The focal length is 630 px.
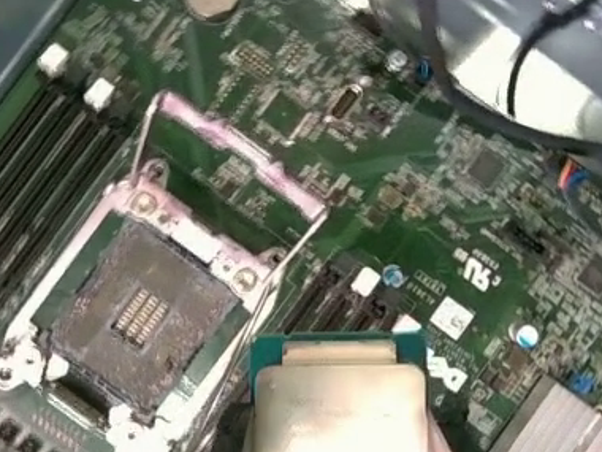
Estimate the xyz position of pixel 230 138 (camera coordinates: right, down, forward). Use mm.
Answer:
(-27, -33, 237)

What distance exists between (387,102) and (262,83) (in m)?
0.05

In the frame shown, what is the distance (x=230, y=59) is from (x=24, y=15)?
0.239ft

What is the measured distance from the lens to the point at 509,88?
24.1 cm

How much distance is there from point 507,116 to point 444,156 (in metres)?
0.03

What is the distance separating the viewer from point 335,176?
235 mm

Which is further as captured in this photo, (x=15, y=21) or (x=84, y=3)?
(x=84, y=3)

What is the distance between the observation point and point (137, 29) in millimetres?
231

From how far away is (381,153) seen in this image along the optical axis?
0.23 metres

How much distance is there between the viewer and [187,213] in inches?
8.82

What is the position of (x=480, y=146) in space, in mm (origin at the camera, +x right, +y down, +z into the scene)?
(68, -30, 236)

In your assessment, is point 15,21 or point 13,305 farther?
point 13,305

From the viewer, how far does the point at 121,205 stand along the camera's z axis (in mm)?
232

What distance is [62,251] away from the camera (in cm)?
23.4

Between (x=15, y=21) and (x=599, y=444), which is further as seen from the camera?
(x=599, y=444)

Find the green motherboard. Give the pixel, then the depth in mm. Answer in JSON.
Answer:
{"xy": [496, 246], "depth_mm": 238}

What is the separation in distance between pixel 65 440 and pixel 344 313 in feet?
0.37

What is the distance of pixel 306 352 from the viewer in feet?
0.53

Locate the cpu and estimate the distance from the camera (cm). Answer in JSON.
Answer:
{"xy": [336, 446], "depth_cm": 15.6}
